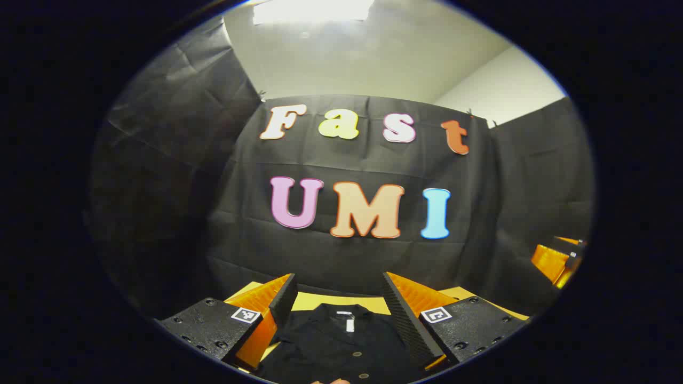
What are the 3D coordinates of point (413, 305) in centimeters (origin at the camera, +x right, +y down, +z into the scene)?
(4.9, 8.6, 8.2)

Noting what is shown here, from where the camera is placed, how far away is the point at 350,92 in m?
1.907

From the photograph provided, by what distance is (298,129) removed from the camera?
0.936 meters

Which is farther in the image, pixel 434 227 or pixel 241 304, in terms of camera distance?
pixel 434 227

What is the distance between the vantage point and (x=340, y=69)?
154.3cm

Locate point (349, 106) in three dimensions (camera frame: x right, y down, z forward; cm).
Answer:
(5.1, -62.6, 93.4)

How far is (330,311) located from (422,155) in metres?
0.906

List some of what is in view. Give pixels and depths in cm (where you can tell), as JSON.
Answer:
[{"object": "creased black cloth wall", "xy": [368, 255], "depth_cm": 74.7}, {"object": "garment", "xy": [342, 347]}, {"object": "yellow bench", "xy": [331, 302], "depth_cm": 57.4}, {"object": "white room wall", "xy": [501, 88]}]

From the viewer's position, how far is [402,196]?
2.535 ft

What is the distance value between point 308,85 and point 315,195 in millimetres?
1981

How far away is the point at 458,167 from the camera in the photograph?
0.753 meters

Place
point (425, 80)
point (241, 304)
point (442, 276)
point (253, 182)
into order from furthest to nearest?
point (425, 80), point (253, 182), point (442, 276), point (241, 304)

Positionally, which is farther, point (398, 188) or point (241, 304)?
point (398, 188)

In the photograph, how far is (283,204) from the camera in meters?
0.828

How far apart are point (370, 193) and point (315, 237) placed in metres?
0.349

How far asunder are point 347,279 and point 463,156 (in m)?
0.979

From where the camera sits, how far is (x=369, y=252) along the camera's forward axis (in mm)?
749

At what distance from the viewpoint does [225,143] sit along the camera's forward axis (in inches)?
31.55
